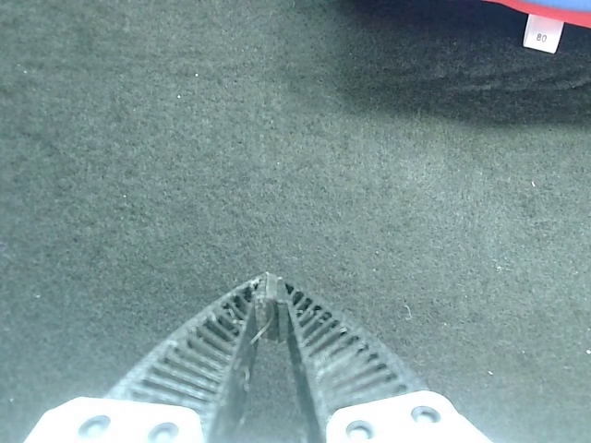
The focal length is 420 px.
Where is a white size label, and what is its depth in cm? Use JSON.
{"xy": [537, 36], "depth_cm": 17.7}
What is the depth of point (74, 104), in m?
0.167
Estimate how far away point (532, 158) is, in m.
0.166
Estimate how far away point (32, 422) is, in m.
0.138
